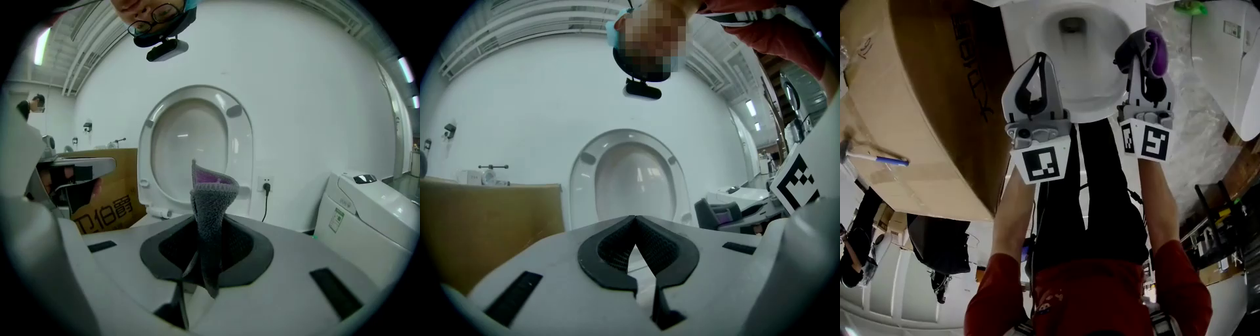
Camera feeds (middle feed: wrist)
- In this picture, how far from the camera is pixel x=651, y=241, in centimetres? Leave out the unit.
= 7.7
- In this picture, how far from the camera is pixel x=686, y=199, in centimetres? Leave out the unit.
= 30.3
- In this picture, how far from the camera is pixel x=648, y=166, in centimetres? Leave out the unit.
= 30.6
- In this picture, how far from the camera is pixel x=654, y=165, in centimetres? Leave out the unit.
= 31.3
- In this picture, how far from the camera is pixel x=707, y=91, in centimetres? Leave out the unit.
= 134.8
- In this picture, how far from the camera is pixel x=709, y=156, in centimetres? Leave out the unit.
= 81.8
